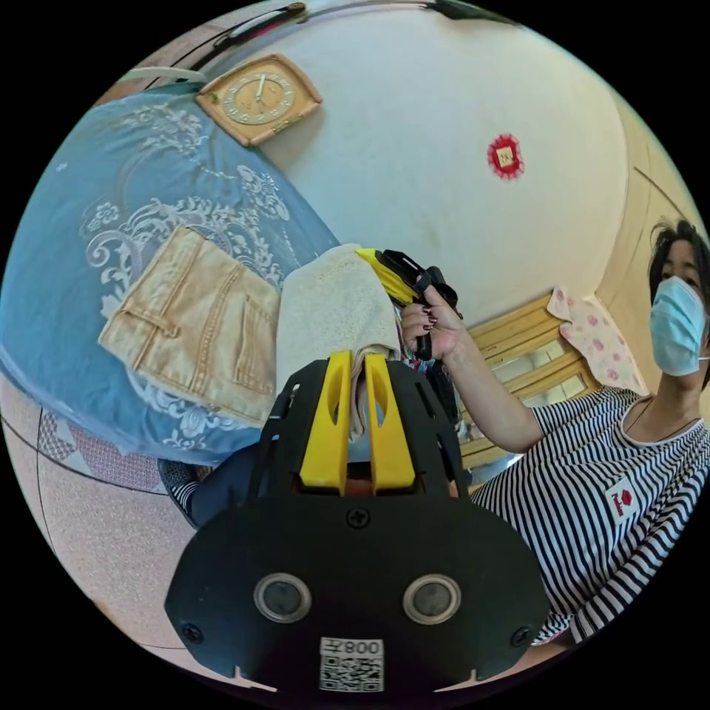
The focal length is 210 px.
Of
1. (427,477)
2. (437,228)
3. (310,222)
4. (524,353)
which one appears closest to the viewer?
(427,477)

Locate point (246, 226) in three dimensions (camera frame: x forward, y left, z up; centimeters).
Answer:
(52.0, 35.8, 43.2)

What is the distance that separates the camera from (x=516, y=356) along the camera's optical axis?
7.343ft

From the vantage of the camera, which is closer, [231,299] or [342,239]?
[231,299]

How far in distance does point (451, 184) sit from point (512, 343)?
6.859 ft

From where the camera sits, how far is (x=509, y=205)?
3.730ft

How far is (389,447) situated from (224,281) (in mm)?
441

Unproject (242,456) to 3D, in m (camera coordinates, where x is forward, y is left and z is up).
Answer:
(0.363, 0.241, -0.192)

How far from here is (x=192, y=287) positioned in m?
0.28

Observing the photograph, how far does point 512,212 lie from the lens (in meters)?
1.18

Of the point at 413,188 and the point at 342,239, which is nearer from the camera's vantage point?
the point at 413,188

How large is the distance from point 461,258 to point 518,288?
1074 mm

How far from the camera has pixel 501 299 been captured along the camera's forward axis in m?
2.16

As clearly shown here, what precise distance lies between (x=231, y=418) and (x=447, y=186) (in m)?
1.74

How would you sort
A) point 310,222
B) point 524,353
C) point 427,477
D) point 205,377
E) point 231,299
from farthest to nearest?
point 524,353 → point 310,222 → point 231,299 → point 205,377 → point 427,477

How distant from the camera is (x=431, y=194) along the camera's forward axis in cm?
111.9

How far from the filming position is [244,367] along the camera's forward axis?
0.33 meters

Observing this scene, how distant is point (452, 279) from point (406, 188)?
102.9 cm

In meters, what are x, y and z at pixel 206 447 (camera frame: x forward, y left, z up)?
(0.300, 0.278, -0.154)

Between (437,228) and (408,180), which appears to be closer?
(408,180)

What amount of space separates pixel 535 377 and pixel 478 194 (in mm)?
2173

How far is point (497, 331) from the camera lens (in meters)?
2.41

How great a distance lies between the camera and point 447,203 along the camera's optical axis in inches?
46.44
